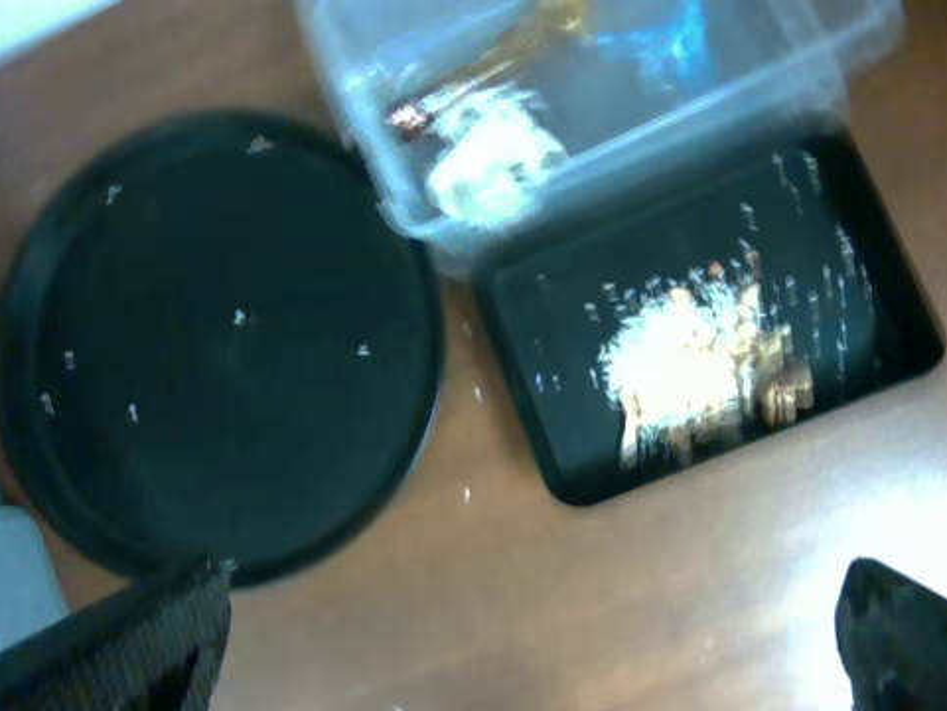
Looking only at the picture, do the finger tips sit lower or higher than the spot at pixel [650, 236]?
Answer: lower
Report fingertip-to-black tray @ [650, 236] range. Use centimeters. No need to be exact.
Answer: 39
